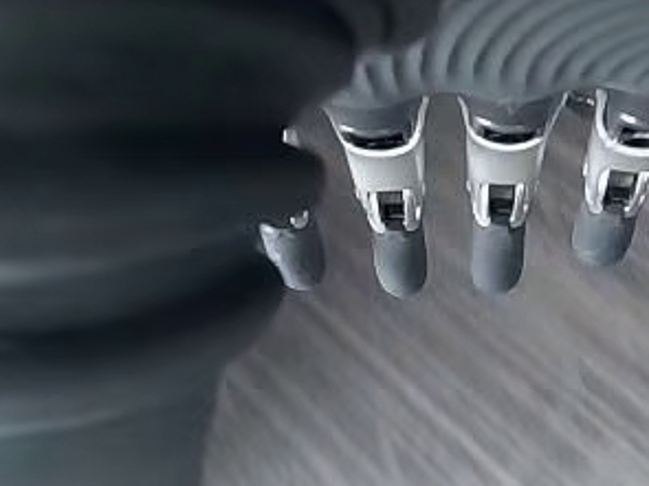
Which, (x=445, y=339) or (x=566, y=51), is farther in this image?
(x=445, y=339)

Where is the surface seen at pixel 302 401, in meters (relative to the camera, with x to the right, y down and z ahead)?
(-0.024, 0.159, 0.698)

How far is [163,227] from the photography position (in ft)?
0.207

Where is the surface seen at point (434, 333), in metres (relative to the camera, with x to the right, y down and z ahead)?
(0.095, 0.077, 0.597)

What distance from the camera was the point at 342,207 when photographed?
69.1 cm

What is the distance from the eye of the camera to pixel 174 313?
0.069 meters

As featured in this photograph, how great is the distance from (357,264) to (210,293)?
0.602 metres

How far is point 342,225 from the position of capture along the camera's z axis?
688 millimetres

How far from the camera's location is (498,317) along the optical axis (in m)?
0.554

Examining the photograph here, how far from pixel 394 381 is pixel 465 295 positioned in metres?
0.106

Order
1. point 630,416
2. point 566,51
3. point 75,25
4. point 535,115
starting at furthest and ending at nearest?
point 630,416 → point 535,115 → point 566,51 → point 75,25

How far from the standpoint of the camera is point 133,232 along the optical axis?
6.2 cm

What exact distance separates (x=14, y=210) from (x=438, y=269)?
56.0 cm

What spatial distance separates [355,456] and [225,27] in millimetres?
621

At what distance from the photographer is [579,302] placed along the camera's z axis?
50.7 centimetres

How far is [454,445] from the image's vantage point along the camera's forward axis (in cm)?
56.6

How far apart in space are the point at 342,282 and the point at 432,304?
0.359 feet

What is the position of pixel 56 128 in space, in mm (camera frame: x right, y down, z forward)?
(-19, -8, 57)

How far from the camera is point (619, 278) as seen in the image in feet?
1.605

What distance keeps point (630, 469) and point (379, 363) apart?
0.250 m

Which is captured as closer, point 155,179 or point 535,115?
point 155,179

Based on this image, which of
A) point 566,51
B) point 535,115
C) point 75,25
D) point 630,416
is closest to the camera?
point 75,25

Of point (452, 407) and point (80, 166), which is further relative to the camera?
point (452, 407)
